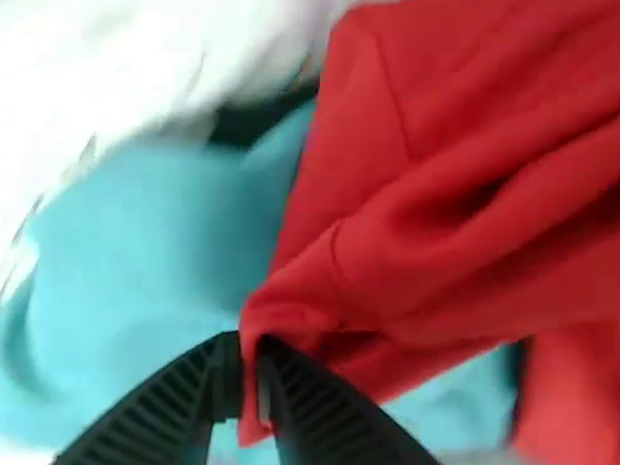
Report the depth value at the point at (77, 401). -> 169 mm
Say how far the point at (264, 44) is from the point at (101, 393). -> 112 mm
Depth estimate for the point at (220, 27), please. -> 155 mm
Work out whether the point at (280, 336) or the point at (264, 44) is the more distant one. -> the point at (264, 44)
